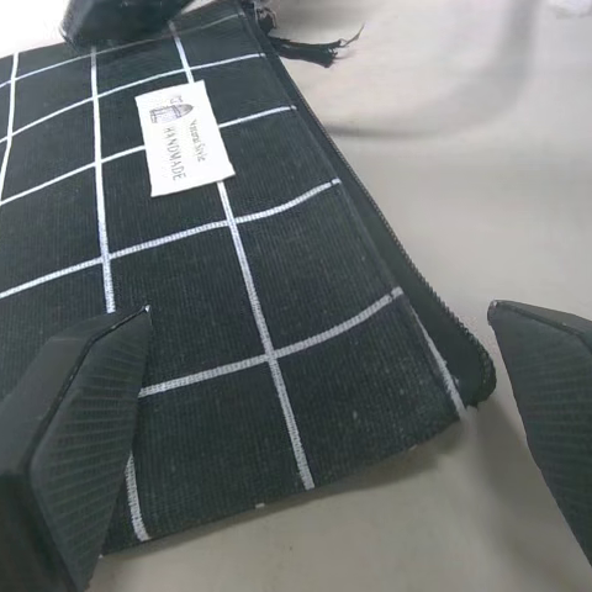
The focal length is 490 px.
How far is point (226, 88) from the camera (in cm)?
16.0
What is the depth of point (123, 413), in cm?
8.4
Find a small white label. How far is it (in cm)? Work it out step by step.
Pixel: (179, 120)
Edges: (145, 146), (219, 128)
Span in pixels = sqrt((219 - 145)**2 + (146 - 128)**2) = 76 px
True span ~ 2.3 cm
Depth = focal length * true span / span in pixels = 490 * 2.3 / 76 = 14.8 cm
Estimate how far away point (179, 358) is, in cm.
10.5
